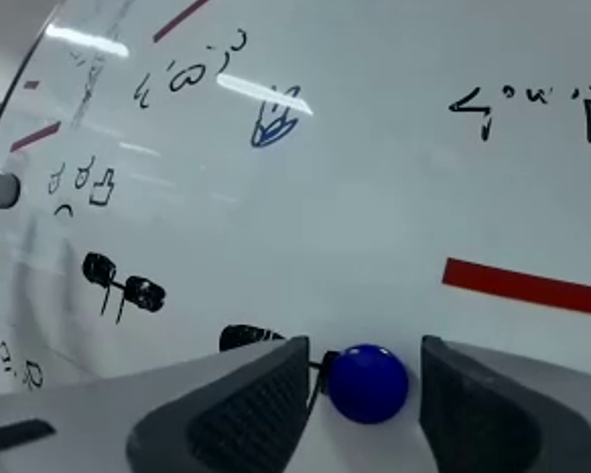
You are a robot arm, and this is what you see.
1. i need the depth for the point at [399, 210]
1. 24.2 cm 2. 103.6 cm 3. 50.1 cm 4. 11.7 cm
4.
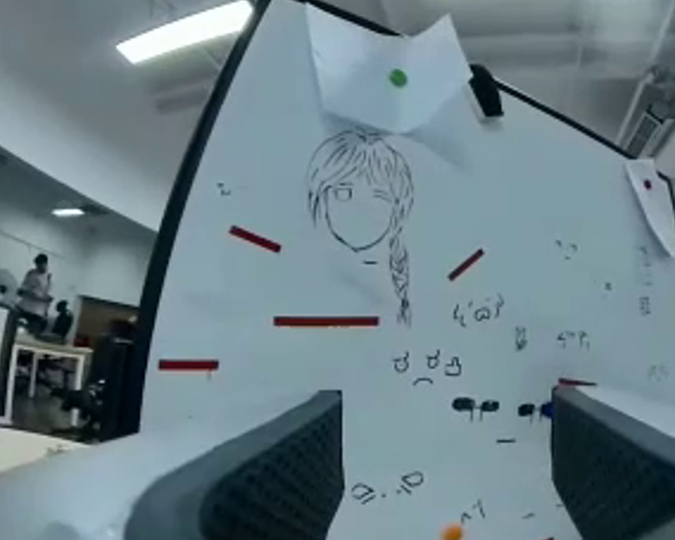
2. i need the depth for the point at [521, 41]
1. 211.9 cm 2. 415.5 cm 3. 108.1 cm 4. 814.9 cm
1.
